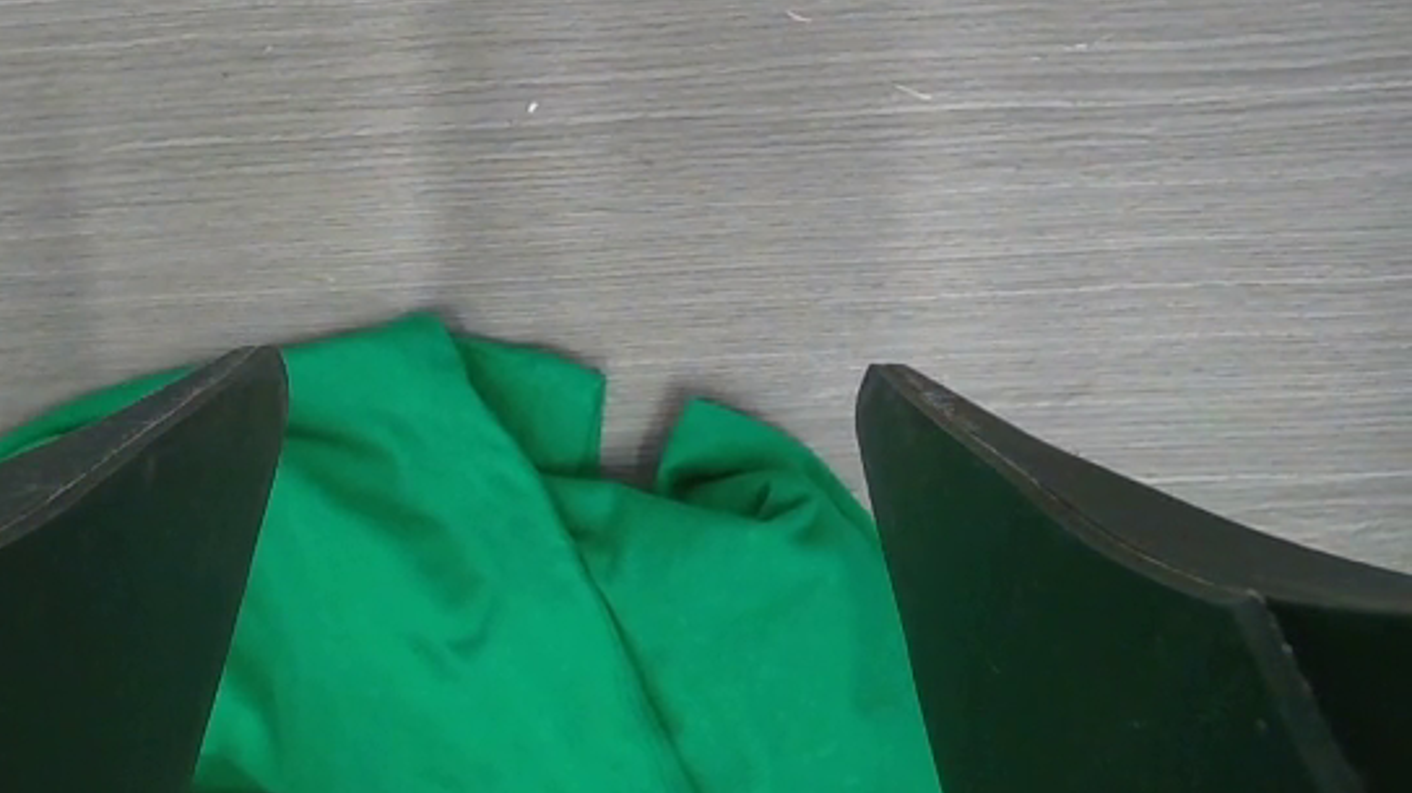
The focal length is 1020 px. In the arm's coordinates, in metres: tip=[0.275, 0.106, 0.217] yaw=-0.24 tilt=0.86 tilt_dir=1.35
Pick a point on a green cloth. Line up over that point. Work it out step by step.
Green cloth: pixel (518, 664)
Spot straight below the gripper: (590, 302)
Gap right in the picture ≈ -0.023 m
Gap up in the picture ≈ -0.124 m
Picture right, in the arm's axes = (cos(yaw), sin(yaw)) = (cos(-0.24), sin(-0.24)) = (0.971, -0.238)
Picture up, in the arm's axes = (-sin(yaw), cos(yaw)) = (0.238, 0.971)
Move = gap right * picture right + gap up * picture up = -0.023 * (0.971, -0.238) + (-0.124) * (0.238, 0.971) = (-0.052, -0.115) m
Goal = tip + move = (0.275, 0.106) + (-0.052, -0.115) = (0.223, -0.009) m
Distance to move = sqrt((-0.052)^2 + (-0.115)^2) = 0.126 m
Lined up before the move (within 0.02 m)? 0.126 >= 0.02, so no
